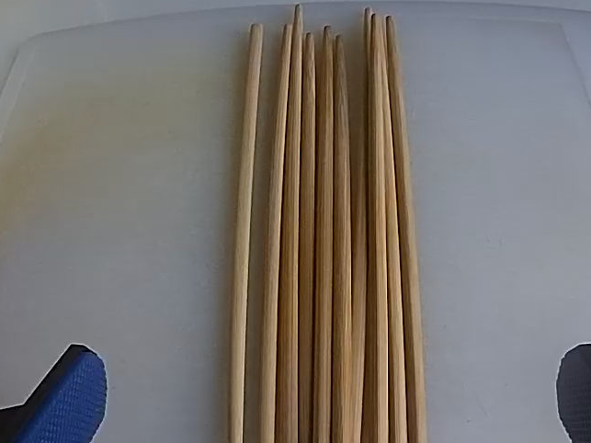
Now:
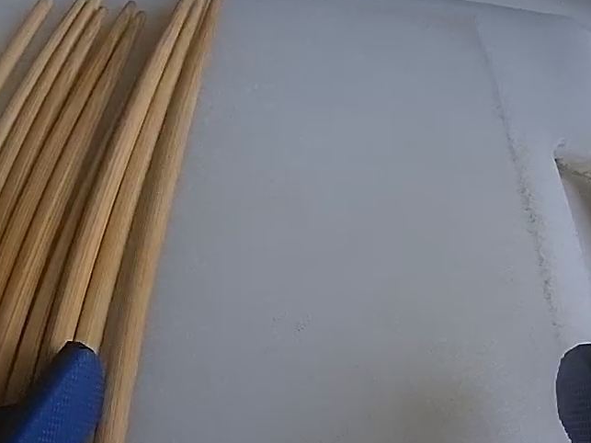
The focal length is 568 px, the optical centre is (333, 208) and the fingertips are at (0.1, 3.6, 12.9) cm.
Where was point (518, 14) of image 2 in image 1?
[589, 15]
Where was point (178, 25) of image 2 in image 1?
[375, 50]
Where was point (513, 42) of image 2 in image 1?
[589, 40]
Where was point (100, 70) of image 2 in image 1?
[332, 87]
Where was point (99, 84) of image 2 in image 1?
[336, 99]
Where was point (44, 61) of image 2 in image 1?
[286, 81]
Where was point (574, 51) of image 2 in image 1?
out of view
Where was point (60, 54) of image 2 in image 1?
[295, 75]
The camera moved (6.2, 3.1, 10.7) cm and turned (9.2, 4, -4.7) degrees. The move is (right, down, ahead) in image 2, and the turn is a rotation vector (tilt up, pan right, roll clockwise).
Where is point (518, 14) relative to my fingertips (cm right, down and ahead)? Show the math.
Same point in image 1: (589, 15)
Lens distortion: too large to triangulate
Estimated depth ≈ 23.2 cm
Right of the camera ≈ 8.2 cm
Down from the camera ≈ -8.6 cm
From the fingertips = (right, down, depth) - fingertips = (8.2, -8.6, 23.2) - (0.1, 3.6, 12.9) = (8.1, -12.2, 10.3) cm
Would closing now pinch that exact spot? no
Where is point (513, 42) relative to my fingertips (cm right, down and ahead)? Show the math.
Same point in image 1: (589, 40)
Lens distortion: too large to triangulate
Estimated depth ≈ 21.7 cm
Right of the camera ≈ 7.4 cm
Down from the camera ≈ -6.8 cm
From the fingertips = (right, down, depth) - fingertips = (7.4, -6.8, 21.7) - (0.1, 3.6, 12.9) = (7.3, -10.4, 8.8) cm
Would closing now pinch that exact spot? no
